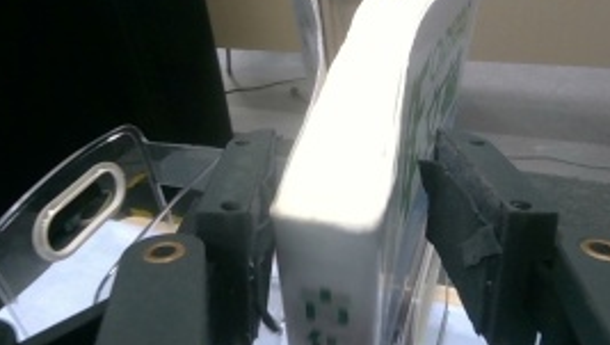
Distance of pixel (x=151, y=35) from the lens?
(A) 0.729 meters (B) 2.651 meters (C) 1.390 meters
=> (C)
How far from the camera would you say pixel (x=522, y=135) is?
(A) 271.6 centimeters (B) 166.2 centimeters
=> (B)
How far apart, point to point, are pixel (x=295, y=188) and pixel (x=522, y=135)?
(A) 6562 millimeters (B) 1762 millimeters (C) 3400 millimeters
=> (B)
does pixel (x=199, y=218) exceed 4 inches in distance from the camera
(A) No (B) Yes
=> (A)
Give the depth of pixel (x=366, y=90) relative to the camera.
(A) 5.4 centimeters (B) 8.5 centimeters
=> (B)
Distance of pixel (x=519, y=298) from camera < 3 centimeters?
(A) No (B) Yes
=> (A)
